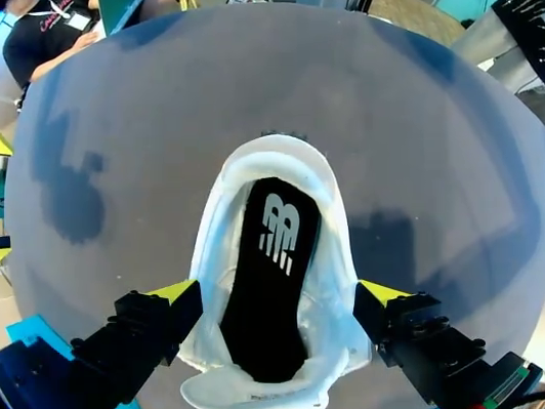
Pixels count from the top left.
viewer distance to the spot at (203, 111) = 210 millimeters
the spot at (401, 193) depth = 195 millimeters
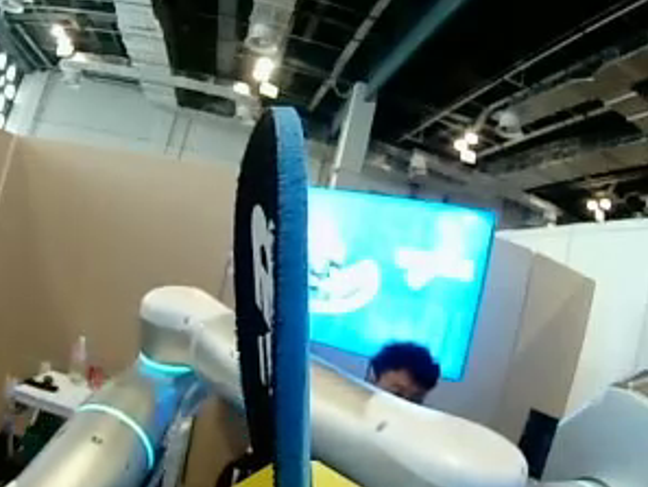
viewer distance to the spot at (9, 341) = 2173 millimeters
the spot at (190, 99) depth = 7323 millimeters
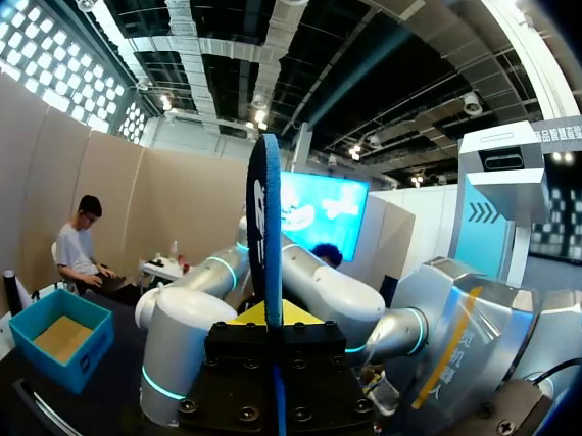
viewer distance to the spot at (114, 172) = 1903 millimeters
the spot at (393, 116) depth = 4737 millimeters
